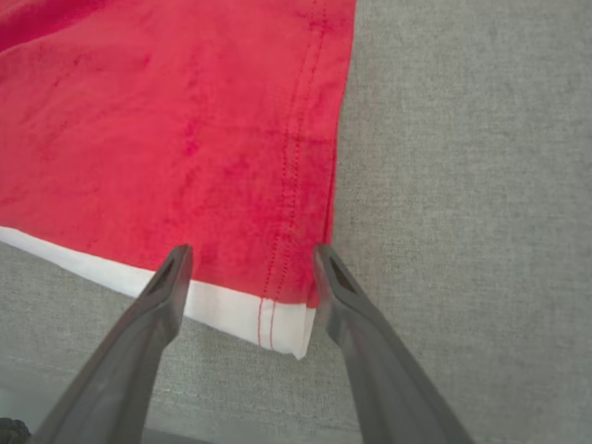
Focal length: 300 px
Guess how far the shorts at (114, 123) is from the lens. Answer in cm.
Approximately 13.7 cm.

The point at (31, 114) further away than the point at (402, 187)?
Yes.

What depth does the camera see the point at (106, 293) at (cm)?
That's 13.0 cm.

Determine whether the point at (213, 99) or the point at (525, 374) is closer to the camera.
I'd say the point at (525, 374).

